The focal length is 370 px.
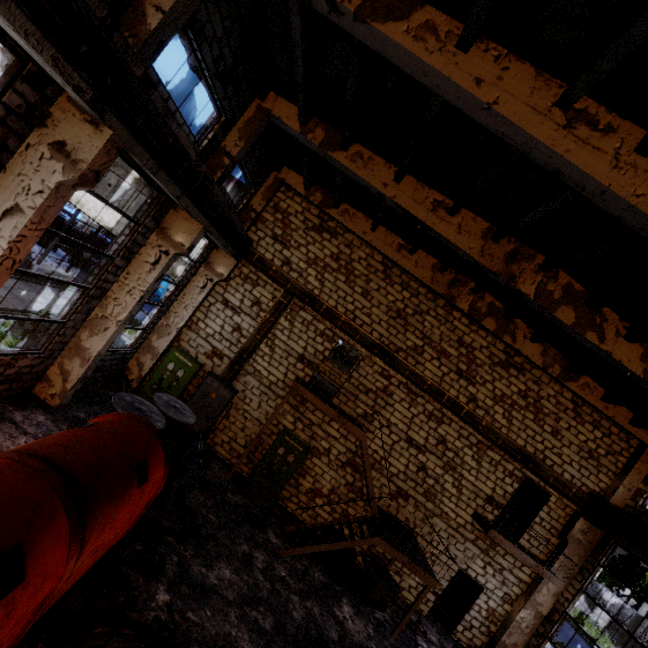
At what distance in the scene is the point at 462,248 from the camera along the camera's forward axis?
1009 cm

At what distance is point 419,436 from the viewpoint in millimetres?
14449

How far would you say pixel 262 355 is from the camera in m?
14.5

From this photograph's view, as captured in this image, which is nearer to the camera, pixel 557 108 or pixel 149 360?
pixel 557 108

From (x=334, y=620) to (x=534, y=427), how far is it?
990 cm

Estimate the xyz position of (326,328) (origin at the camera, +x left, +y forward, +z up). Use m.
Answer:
(-0.06, 14.60, -0.20)

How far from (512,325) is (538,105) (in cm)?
1012

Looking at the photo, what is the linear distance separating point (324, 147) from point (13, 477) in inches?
381

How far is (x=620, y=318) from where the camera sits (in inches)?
398

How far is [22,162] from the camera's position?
5428 mm

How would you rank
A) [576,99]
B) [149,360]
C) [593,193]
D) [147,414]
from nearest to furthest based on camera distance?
[576,99] < [593,193] < [147,414] < [149,360]

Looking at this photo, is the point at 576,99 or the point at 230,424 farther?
the point at 230,424

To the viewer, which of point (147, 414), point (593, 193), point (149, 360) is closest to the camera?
point (593, 193)

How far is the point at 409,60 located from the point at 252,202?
9.56m

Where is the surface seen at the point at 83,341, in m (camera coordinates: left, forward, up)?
(6.53, 9.73, -0.48)

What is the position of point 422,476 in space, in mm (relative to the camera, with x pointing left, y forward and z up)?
(-3746, 14368, -5886)

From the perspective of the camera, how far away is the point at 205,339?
570 inches

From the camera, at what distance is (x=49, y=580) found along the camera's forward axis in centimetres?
439

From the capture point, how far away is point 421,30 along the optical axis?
18.6 feet

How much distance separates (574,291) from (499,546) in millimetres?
10220

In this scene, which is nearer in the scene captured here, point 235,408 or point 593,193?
point 593,193

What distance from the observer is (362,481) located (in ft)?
46.9

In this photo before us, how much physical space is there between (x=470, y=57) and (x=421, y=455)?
1270 centimetres
